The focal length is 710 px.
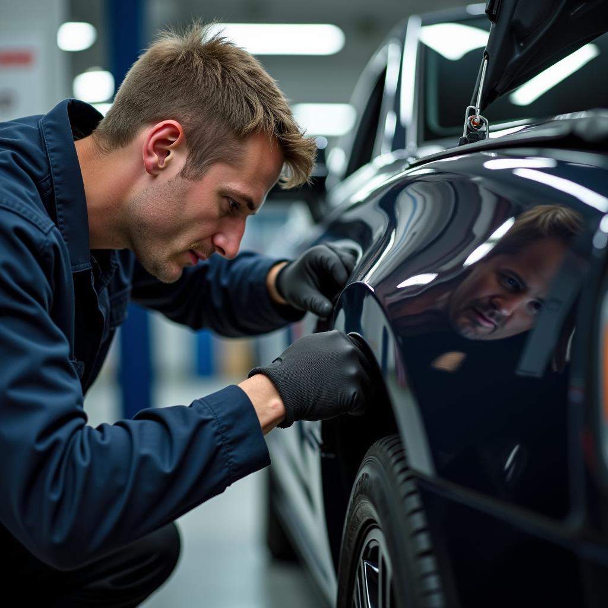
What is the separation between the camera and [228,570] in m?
2.57

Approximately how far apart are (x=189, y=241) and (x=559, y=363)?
0.81 metres

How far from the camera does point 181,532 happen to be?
2.94 meters

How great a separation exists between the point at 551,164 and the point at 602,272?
0.67ft

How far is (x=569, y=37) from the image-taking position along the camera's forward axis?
1.07 meters

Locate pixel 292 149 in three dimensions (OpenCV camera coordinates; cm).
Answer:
(-2, -29, 133)

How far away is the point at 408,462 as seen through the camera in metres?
0.81

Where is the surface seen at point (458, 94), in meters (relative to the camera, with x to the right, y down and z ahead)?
(0.37, -0.50, 1.71)

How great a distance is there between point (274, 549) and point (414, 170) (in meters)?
1.89

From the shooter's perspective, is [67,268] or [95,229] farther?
[95,229]

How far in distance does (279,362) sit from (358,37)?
26.7 ft

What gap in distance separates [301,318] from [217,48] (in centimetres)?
65

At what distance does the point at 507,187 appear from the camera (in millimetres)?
815

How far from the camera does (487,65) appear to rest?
112 cm

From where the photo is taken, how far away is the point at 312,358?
40.4 inches

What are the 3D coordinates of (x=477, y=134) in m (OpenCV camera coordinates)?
(0.28, -0.27, 1.13)

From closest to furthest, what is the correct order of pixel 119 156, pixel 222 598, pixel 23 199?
pixel 23 199 < pixel 119 156 < pixel 222 598

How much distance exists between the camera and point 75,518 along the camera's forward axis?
2.96 feet

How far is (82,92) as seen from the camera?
32.2 ft

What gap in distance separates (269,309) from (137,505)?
896 millimetres

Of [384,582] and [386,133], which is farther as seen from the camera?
[386,133]

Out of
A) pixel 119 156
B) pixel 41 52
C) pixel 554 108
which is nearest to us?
pixel 119 156
